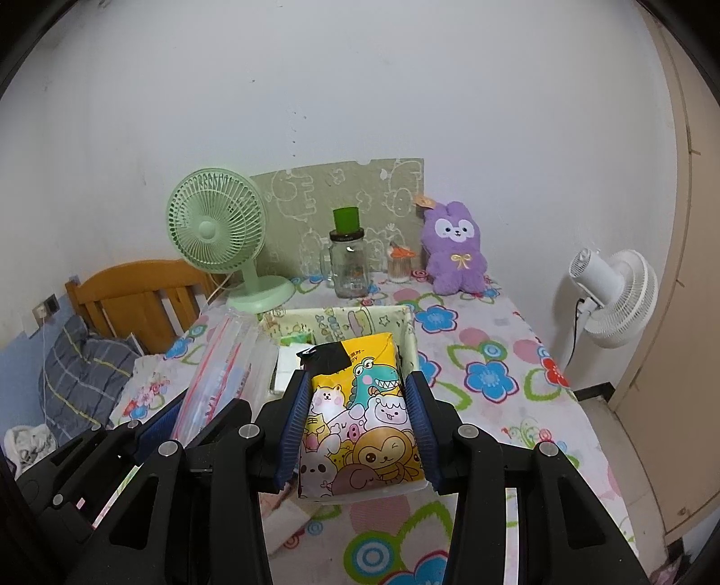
Q: distance camera the spot at [307, 391]
A: ~11.0 cm.
Q: Work out how far the spot at [204, 180] is from the camera's viewpoint.
A: ~39.5 cm.
Q: Would the spot at [335, 245] be farther from the viewpoint than the spot at [321, 421]?
A: Yes.
Q: quick q: the spot at [382, 177] under 90 cm from the cam?
A: Yes.
Q: What's the range from the camera to the spot at [565, 176]?
A: ~53.0 cm.
Q: What's the camera's distance to the spot at [590, 272]?
A: ~49.4 cm.
Q: Measure how far the spot at [382, 177] and the spot at [335, 245] are from each other.
A: ~21.0 cm.
